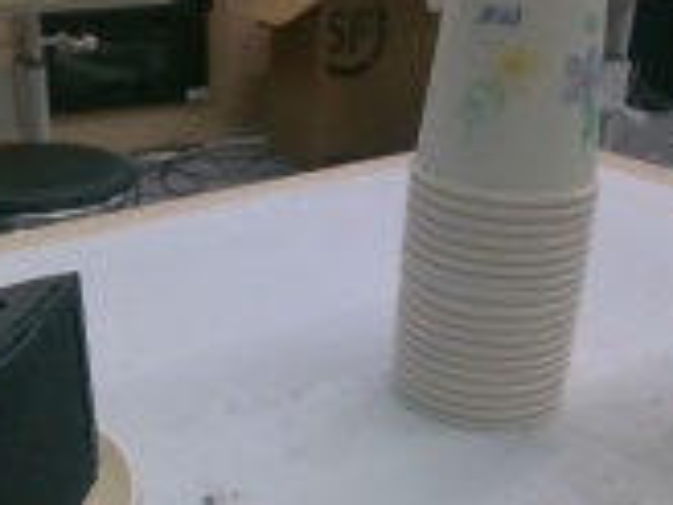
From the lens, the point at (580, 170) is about 315 mm away.
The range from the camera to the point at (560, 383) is 351 mm.
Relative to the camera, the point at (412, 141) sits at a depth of 2976 mm.
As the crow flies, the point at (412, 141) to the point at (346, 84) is 341 mm.
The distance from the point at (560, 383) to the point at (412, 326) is 64 mm.
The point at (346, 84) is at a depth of 2760 mm.
